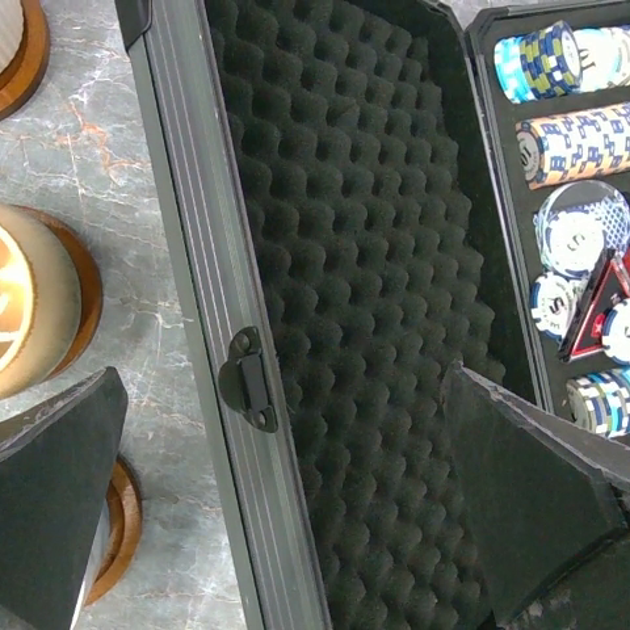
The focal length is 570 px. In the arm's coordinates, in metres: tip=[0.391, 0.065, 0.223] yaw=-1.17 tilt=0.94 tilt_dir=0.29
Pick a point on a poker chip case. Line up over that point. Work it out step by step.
Poker chip case: pixel (351, 204)
Where the gripper would land: (270, 375)
Error right in the image ≈ 0.045 m
Error up in the image ≈ 0.073 m
Image right, in the arm's axes = (cos(yaw), sin(yaw)) = (cos(-1.17), sin(-1.17)) = (0.390, -0.921)
Image up, in the arm's axes = (-sin(yaw), cos(yaw)) = (0.921, 0.390)
Move = error right × image right + error up × image up = 0.045 × (0.390, -0.921) + 0.073 × (0.921, 0.390) = (0.085, -0.013) m
Target = tip + move = (0.391, 0.065) + (0.085, -0.013) = (0.476, 0.052) m
Distance to move = √(0.085² + (-0.013)²) = 0.086 m
Lined up before the move (within 0.02 m)? 0.086 ≥ 0.02, so no
